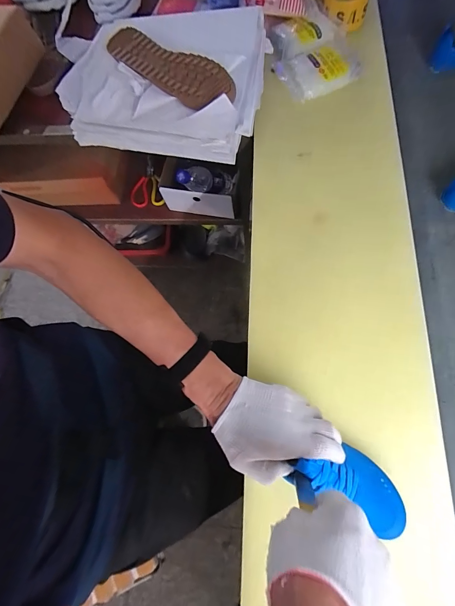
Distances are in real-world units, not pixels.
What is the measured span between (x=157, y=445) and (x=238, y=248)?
0.811 metres

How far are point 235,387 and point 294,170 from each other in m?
0.440

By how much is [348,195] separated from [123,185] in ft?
2.027

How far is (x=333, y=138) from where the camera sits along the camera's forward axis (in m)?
0.579

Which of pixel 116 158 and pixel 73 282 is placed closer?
pixel 73 282

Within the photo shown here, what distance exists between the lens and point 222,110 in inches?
21.81

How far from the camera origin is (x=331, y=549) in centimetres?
19.8

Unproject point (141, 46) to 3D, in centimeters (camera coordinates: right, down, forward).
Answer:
(-16.7, -49.9, 59.4)

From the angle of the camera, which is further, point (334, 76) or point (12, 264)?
point (334, 76)

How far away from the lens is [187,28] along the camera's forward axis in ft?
2.099

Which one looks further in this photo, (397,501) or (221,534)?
(221,534)

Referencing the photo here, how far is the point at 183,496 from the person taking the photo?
49.3cm

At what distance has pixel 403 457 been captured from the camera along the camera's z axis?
0.457 m

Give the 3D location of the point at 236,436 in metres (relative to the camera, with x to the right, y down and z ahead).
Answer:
(0.010, 0.148, 0.349)

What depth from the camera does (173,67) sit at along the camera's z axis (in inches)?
22.72

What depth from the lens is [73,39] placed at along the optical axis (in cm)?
67.4

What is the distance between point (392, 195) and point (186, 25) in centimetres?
55.5

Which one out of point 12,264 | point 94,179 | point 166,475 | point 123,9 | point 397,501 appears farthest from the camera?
point 94,179

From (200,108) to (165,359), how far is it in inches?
18.55

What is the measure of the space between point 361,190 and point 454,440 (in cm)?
45.3

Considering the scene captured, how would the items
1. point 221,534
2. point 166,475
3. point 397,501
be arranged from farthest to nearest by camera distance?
point 221,534 > point 166,475 > point 397,501

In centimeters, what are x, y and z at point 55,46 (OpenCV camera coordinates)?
(-38.2, -57.2, 68.4)

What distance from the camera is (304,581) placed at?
0.184 meters
